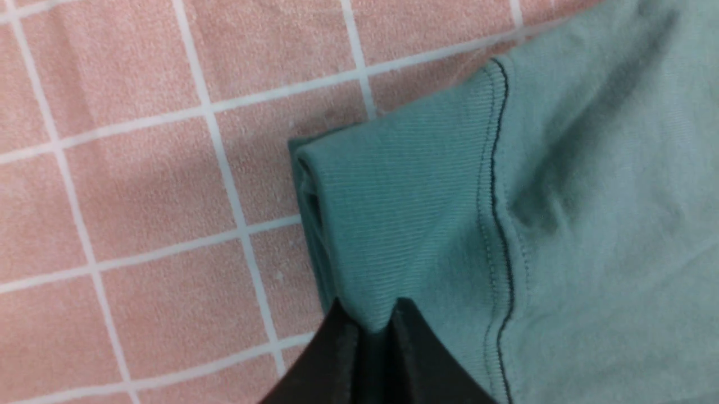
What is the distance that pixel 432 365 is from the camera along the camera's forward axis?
8.4 centimetres

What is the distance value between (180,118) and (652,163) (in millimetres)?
137

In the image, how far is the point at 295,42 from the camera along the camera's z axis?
151 millimetres

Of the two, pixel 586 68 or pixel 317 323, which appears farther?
pixel 317 323

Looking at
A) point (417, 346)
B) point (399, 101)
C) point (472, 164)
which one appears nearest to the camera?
point (417, 346)

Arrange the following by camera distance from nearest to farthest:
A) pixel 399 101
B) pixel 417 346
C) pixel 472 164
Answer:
pixel 417 346
pixel 472 164
pixel 399 101

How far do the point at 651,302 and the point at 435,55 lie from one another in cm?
9.7

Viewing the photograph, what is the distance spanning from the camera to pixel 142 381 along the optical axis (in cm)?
16.4

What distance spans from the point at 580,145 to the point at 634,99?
0.02 metres

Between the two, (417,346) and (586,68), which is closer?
(417,346)

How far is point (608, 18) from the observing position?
0.14 metres

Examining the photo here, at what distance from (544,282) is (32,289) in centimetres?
15.6

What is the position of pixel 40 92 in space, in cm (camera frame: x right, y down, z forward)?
(-9.6, -3.5, 15.2)

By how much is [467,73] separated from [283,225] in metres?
0.07

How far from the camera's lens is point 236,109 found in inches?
6.06

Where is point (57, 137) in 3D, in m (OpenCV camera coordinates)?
(-0.092, -0.021, 0.154)

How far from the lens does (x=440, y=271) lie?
134 mm

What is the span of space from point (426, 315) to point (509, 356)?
30 mm

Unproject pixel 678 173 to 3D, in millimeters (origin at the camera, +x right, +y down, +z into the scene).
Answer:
(89, -10, 143)

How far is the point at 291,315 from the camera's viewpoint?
16.3cm

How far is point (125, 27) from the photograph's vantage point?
0.490 feet

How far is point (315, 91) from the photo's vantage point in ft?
0.50
